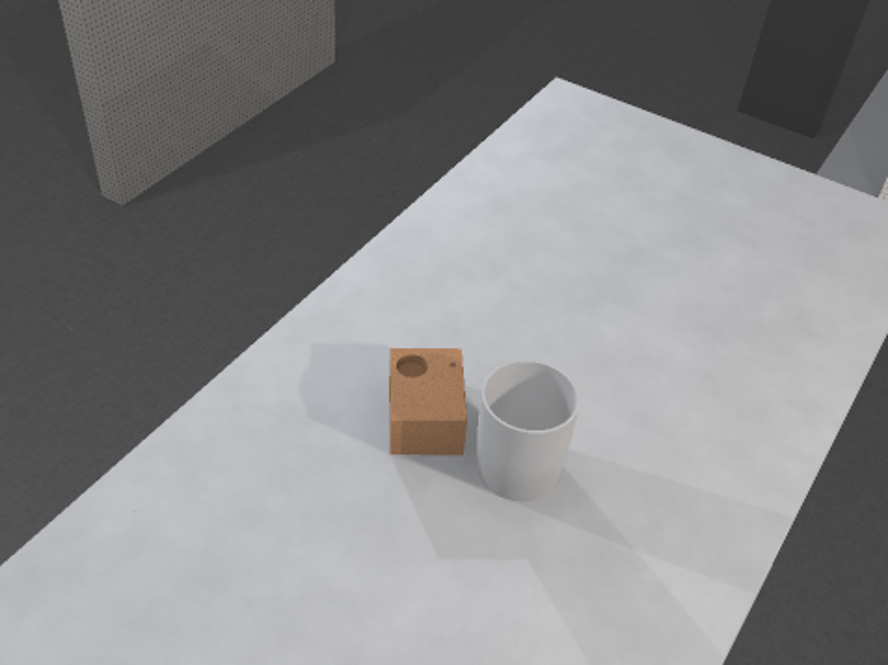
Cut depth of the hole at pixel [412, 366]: 1.1 centimeters
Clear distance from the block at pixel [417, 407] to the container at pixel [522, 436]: 1.0 centimeters
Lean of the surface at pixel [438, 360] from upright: 89°
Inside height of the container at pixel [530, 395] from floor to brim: 9.4 centimeters
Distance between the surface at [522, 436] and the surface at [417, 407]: 11.3 centimeters
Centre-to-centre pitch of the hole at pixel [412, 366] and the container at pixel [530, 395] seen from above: 12.2 centimeters
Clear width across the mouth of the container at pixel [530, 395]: 7.5 centimeters
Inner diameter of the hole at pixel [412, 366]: 2.8 centimeters
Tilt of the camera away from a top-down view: 45°
